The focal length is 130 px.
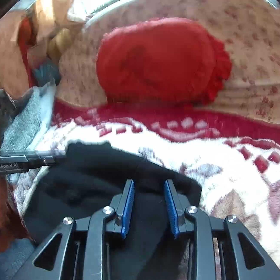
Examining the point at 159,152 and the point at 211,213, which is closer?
the point at 211,213

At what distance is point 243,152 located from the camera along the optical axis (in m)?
0.138

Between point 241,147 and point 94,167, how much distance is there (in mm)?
197

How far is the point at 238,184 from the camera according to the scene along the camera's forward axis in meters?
0.108

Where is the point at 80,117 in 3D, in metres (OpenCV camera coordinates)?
(-0.166, -0.066, 0.340)

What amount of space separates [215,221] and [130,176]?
0.301ft

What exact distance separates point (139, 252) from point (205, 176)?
101 mm

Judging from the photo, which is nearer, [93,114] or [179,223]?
[179,223]

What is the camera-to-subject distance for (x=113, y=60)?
1.122 ft

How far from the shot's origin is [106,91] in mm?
423

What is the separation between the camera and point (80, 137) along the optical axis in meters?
0.269

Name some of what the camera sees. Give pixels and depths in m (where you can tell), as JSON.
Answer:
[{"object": "blanket", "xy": [243, 172], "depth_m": 0.117}, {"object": "pants", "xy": [85, 183], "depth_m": 0.136}, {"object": "red cushion", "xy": [156, 60], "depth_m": 0.289}, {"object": "floral bedcover", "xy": [264, 54]}]

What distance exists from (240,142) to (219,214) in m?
0.119

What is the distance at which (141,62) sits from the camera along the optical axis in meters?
0.309

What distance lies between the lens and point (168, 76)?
29.8cm

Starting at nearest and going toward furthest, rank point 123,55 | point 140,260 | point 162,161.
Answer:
point 140,260 → point 162,161 → point 123,55

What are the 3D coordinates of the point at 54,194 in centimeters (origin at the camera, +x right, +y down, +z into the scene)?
(-11.0, 6.5, 13.3)

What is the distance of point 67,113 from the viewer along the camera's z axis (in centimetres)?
48.8
